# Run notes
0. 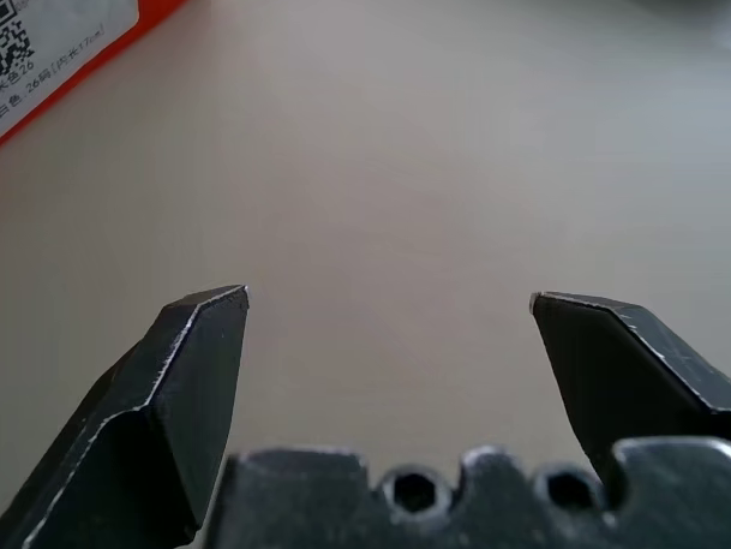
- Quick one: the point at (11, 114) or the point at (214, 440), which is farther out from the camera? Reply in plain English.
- From the camera's viewpoint, the farther of the point at (214, 440) and the point at (11, 114) is the point at (11, 114).
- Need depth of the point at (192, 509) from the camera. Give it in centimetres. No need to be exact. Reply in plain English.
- The camera sees the point at (192, 509) at a depth of 6 centimetres.
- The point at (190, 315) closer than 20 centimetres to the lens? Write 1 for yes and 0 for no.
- 1
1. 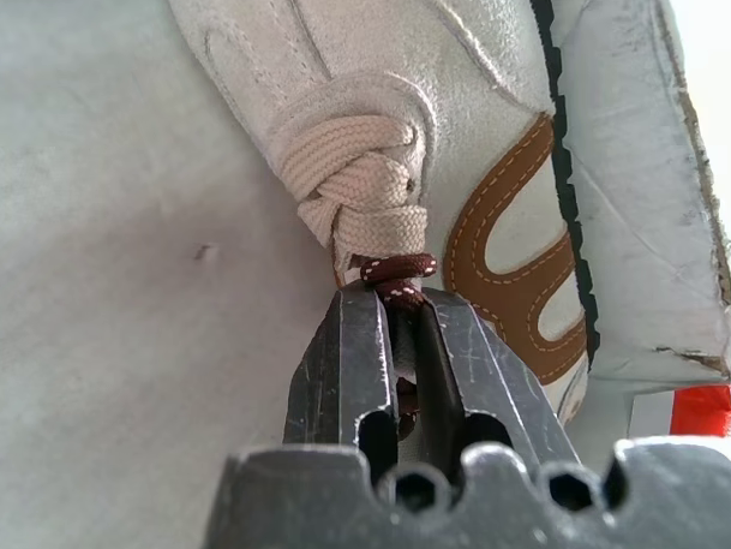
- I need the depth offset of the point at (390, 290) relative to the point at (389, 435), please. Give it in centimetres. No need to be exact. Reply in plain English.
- The range offset of the point at (390, 290) beyond the point at (389, 435) is 2 centimetres.
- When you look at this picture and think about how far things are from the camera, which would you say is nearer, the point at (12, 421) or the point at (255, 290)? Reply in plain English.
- Between the point at (12, 421) and the point at (255, 290), the one that comes first in depth is the point at (12, 421).
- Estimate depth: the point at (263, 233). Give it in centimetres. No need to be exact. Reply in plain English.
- The point at (263, 233) sits 12 centimetres from the camera.
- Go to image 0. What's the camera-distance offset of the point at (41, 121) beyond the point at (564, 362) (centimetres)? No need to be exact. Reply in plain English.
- Along the depth axis, the point at (41, 121) lies beyond the point at (564, 362) by 7 centimetres.
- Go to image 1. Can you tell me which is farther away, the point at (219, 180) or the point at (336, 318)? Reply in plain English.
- From the camera's viewpoint, the farther of the point at (219, 180) and the point at (336, 318) is the point at (219, 180).
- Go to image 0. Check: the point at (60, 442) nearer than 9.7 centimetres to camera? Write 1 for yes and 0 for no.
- 1
